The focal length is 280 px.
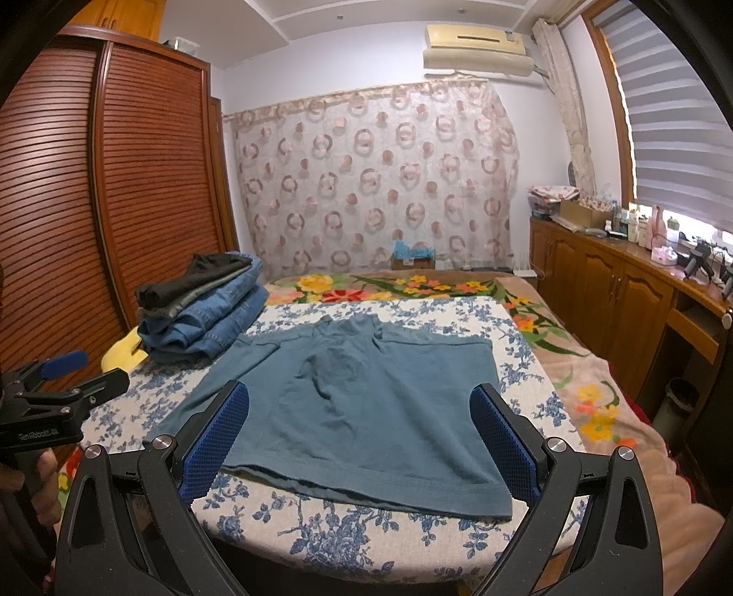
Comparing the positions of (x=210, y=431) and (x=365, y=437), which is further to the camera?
(x=365, y=437)

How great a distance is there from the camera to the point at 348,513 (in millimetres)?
187

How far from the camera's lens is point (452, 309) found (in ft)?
1.665

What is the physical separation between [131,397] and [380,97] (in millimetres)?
2313

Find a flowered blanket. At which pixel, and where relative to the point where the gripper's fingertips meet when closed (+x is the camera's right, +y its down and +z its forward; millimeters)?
[573,367], offset (627, 149, 507)

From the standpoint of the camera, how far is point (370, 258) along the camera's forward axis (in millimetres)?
2291

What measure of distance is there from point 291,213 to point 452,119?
4.973 feet

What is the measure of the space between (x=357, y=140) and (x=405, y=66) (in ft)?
2.545

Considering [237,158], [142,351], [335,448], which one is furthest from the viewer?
[237,158]

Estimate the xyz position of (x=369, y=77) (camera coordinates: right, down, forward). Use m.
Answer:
(0.084, -1.780, 1.696)

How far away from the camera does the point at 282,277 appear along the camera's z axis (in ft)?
8.107

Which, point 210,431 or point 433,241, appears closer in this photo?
point 210,431

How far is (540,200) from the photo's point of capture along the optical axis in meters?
1.697

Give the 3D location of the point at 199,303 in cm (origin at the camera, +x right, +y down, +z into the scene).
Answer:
(-27.8, -0.1, 43.7)

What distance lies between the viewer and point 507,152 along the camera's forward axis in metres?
1.740

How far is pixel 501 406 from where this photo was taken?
0.281 feet

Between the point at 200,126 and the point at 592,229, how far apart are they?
224.6 cm

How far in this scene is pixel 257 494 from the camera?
0.204 meters
